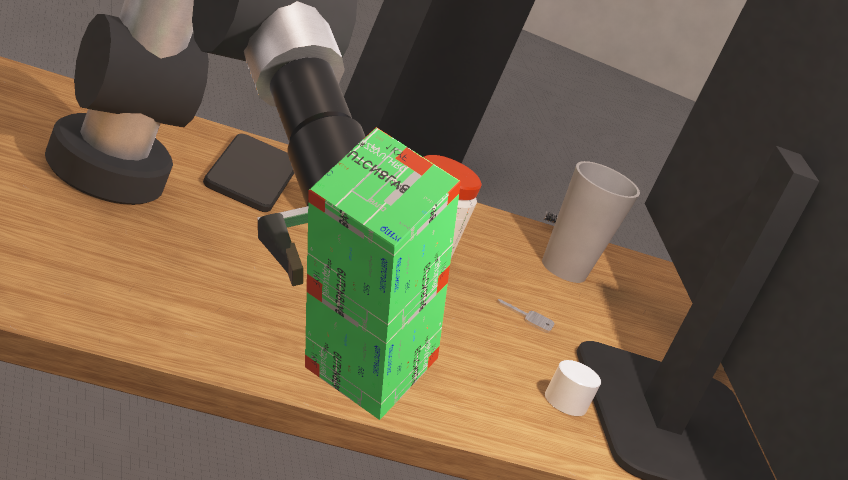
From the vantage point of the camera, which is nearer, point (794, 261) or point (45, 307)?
point (45, 307)

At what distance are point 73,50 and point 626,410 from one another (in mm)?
2116

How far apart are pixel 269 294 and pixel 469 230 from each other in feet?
1.169

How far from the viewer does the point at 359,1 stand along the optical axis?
449.6cm

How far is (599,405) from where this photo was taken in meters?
1.652

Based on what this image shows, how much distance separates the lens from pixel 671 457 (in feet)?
5.295

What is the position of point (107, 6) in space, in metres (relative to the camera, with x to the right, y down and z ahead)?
(-0.656, -0.484, 3.797)

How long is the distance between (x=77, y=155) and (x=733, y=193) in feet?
1.983

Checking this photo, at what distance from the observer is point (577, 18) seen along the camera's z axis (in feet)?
15.810

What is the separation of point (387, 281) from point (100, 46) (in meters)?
0.572

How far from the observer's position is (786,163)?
1567mm

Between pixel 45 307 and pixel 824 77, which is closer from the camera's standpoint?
pixel 45 307

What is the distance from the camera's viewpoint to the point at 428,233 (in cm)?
113.8

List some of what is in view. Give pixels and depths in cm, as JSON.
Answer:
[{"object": "cylinder", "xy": [572, 388], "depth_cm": 161.9}, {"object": "phone", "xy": [250, 173], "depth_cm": 179.3}]

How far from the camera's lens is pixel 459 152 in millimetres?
3584

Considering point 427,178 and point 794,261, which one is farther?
point 794,261

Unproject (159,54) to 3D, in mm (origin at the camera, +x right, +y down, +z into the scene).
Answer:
(-232, -162, 1604)

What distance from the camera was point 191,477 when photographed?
95.42 inches
